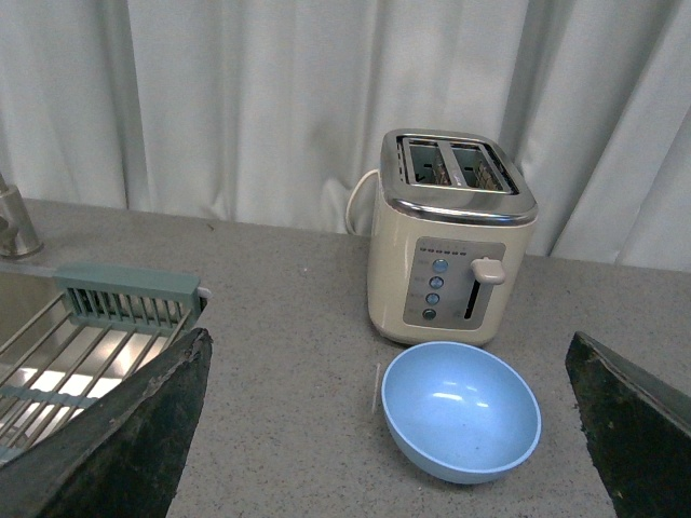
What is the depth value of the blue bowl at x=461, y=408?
42.0 centimetres.
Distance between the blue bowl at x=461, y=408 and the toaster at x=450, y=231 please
17.4 centimetres.
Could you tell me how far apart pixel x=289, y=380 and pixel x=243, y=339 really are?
8.2 centimetres.
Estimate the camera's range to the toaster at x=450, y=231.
39.7 centimetres.
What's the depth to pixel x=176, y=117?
62.3 centimetres.
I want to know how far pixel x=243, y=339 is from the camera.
48.6 centimetres.
